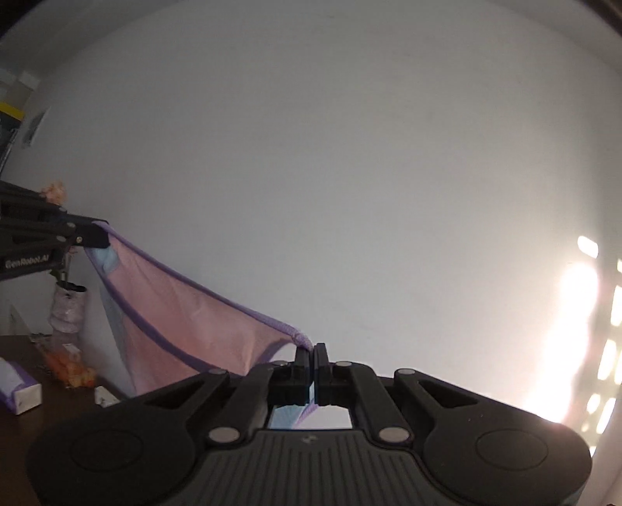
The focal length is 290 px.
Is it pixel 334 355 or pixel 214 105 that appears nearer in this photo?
pixel 334 355

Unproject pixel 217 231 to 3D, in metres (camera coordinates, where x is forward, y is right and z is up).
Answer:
(0.674, -0.218, 0.125)

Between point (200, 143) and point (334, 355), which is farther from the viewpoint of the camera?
point (200, 143)

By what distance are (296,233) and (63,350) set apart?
0.806 meters

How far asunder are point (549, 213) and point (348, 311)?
0.543 metres

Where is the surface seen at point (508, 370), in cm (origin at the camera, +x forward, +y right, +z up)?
(50.2, 43.5, -19.0)

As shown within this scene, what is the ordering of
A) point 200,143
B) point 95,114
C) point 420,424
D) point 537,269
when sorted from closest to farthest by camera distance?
1. point 420,424
2. point 537,269
3. point 200,143
4. point 95,114

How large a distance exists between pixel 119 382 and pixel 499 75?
144.6cm

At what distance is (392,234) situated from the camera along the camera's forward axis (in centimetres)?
57.9

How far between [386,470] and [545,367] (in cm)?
69.9

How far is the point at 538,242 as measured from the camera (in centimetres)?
49.8

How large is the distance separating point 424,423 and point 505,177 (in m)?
0.685

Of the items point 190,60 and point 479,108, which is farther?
point 190,60

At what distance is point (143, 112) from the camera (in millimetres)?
802

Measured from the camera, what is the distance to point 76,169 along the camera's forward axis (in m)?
0.880

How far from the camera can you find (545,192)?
496mm

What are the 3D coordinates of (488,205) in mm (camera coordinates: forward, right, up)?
(533, 395, 170)

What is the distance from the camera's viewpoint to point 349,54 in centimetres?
63.4

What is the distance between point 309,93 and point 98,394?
0.983 meters

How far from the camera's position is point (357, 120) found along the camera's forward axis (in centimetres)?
61.4

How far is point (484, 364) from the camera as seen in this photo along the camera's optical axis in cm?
51.7

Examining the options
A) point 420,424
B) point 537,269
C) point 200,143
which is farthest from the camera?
point 200,143

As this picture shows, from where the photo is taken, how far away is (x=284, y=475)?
0.046 m
